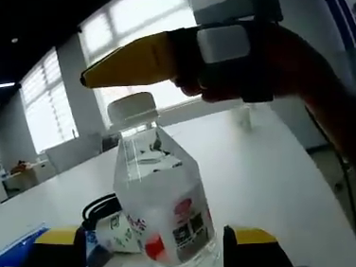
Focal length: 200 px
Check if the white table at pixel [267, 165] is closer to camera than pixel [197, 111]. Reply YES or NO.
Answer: YES
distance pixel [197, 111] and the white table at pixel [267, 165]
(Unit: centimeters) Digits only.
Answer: 210.3
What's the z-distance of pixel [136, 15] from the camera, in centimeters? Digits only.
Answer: 236.6
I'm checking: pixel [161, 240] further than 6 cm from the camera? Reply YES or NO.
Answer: YES
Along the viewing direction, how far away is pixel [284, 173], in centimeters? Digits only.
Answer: 31.4
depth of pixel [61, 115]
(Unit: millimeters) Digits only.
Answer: 3317
